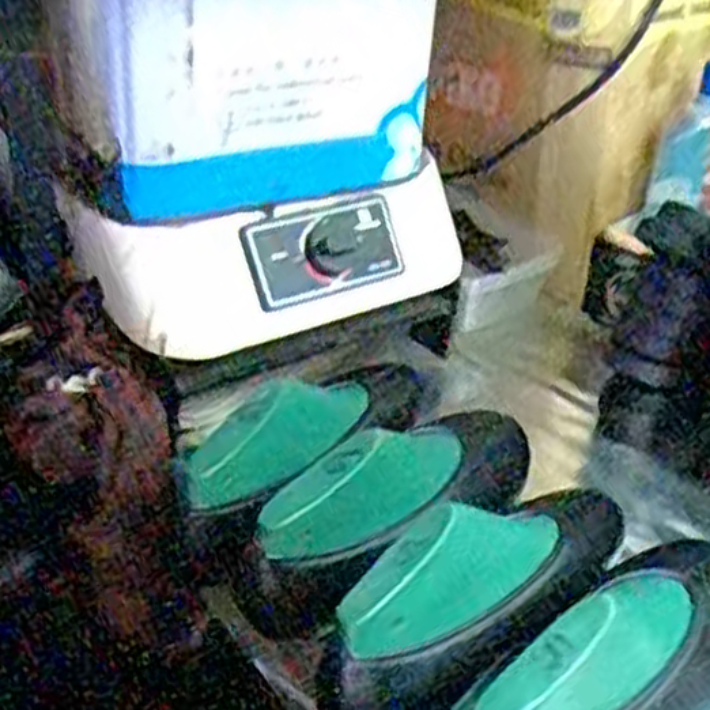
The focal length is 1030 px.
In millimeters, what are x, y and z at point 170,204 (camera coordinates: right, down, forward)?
(-120, -97, 680)

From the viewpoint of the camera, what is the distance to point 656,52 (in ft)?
2.704

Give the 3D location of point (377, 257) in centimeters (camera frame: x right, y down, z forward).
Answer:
(1.6, -6.8, 73.8)

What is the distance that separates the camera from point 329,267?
2.365ft

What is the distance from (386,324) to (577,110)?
0.237 meters

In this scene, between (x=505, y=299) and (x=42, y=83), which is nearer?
(x=42, y=83)

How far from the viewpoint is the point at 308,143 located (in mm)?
708

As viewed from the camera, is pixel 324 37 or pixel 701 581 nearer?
pixel 701 581

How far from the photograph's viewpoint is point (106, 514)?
2.495ft

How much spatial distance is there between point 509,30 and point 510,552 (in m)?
0.497

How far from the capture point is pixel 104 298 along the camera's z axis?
688mm

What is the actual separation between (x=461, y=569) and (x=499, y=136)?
495mm

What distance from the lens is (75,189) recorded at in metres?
0.695

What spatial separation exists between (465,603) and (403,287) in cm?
30.2

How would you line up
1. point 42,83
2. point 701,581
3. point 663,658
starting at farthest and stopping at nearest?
point 42,83 > point 701,581 > point 663,658

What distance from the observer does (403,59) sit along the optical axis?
2.327ft

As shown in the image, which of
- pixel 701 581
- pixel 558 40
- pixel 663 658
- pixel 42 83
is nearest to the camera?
pixel 663 658

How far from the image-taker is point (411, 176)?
0.771m

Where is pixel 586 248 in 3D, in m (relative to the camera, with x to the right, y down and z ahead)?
(0.194, -0.088, 0.886)

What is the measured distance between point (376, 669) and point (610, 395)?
36.9 centimetres

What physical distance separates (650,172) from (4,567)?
1.983 ft

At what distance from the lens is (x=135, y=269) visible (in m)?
0.669
